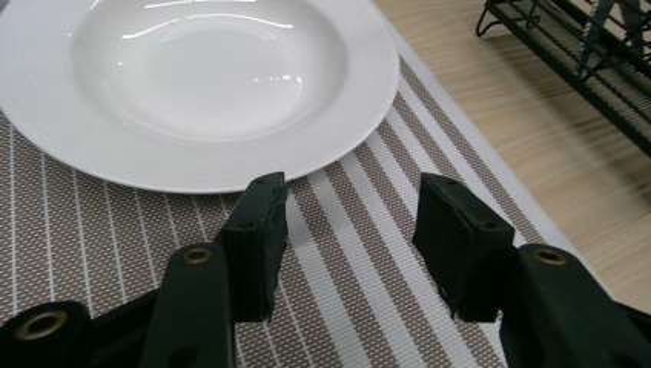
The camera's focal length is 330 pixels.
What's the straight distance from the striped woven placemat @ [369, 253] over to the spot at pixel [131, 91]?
Around 162 millimetres, point to point.
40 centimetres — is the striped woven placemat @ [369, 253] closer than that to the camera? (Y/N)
Y
